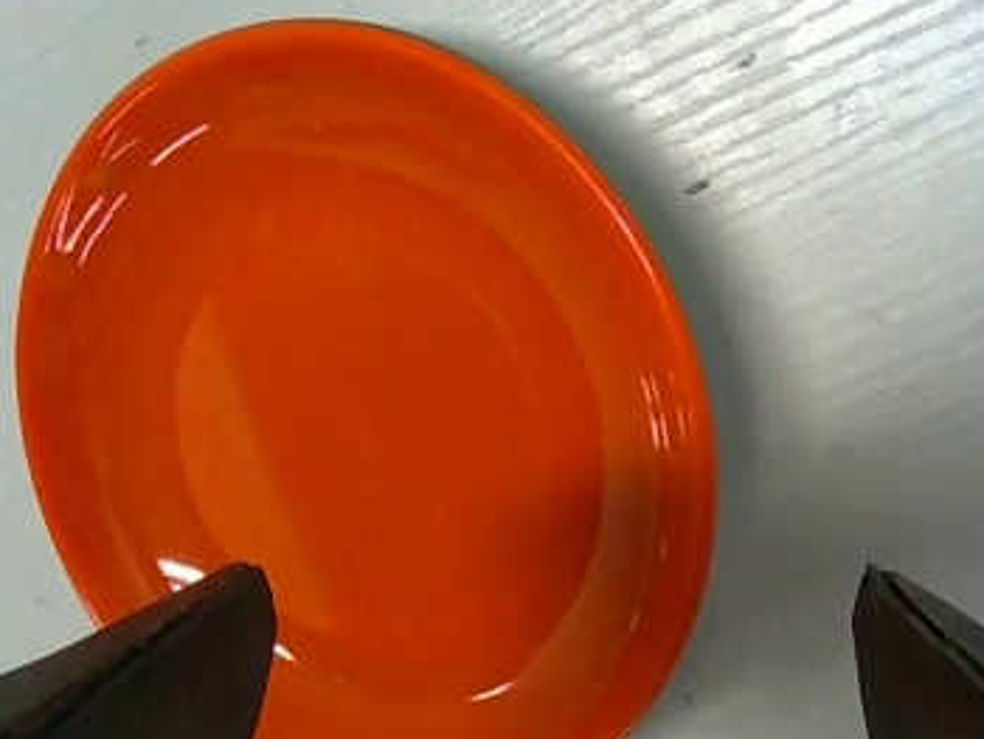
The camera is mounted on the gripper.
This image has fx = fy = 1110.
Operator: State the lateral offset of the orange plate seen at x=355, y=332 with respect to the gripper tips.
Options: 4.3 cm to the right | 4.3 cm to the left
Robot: 4.3 cm to the left
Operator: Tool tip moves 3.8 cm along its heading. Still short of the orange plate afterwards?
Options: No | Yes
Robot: Yes
